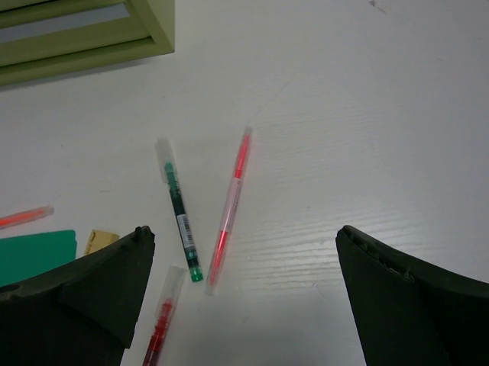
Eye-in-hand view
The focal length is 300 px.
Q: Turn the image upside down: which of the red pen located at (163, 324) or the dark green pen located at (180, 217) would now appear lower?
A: The dark green pen
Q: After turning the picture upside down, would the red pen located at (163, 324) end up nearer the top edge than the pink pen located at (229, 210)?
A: Yes
